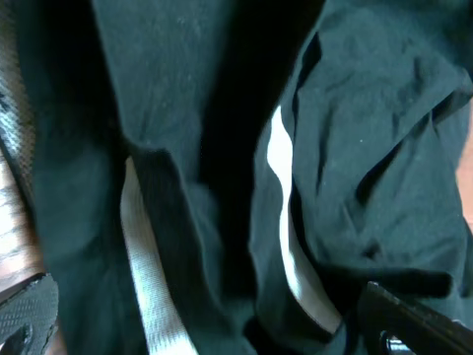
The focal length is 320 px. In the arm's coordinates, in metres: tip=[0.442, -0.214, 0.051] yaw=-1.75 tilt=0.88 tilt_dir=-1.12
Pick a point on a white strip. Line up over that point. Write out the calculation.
White strip: at (160, 323)
Where the gripper would land: (157, 273)
Offset right in the picture ≈ 0.000 m
Offset up in the picture ≈ -0.017 m
Picture right, in the arm's axes = (cos(yaw), sin(yaw)) = (cos(-1.75), sin(-1.75)) = (-0.178, -0.984)
Picture up, in the arm's axes = (-sin(yaw), cos(yaw)) = (0.984, -0.178)
Move = offset right × picture right + offset up × picture up = 0.000 × (-0.178, -0.984) + (-0.017) × (0.984, -0.178) = (-0.017, 0.003) m
Goal = tip + move = (0.442, -0.214) + (-0.017, 0.003) = (0.425, -0.211) m
Length of the move = √((-0.017)² + 0.003²) = 0.017 m
Lined up before the move (within 0.02 m)? 0.017 < 0.02, so yes
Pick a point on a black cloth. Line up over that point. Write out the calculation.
Black cloth: at (363, 88)
Where the gripper would land: (157, 273)
Offset right in the picture ≈ 0.089 m
Offset up in the picture ≈ 0.078 m
Picture right, in the arm's axes = (cos(yaw), sin(yaw)) = (cos(-1.75), sin(-1.75)) = (-0.178, -0.984)
Picture up, in the arm's axes = (-sin(yaw), cos(yaw)) = (0.984, -0.178)
Move = offset right × picture right + offset up × picture up = 0.089 × (-0.178, -0.984) + 0.078 × (0.984, -0.178) = (0.061, -0.101) m
Goal = tip + move = (0.442, -0.214) + (0.061, -0.101) = (0.503, -0.315) m
Length of the move = √(0.061² + (-0.101)²) = 0.118 m
Lined up before the move (within 0.02 m)? 0.118 ≥ 0.02, so no
